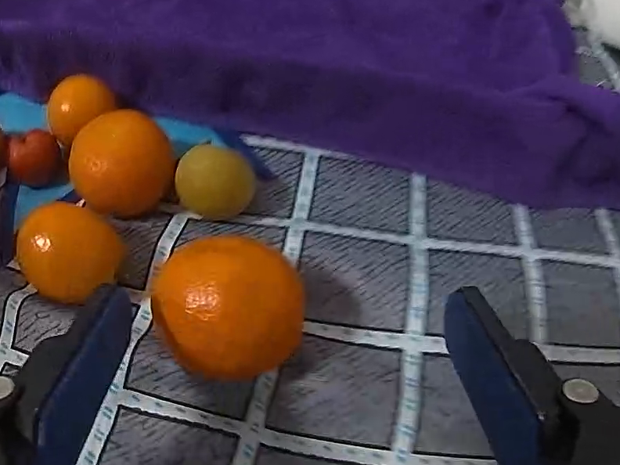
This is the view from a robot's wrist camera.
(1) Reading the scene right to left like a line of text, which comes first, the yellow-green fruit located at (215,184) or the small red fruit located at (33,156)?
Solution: The yellow-green fruit.
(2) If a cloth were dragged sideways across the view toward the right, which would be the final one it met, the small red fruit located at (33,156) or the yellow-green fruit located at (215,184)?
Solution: The yellow-green fruit.
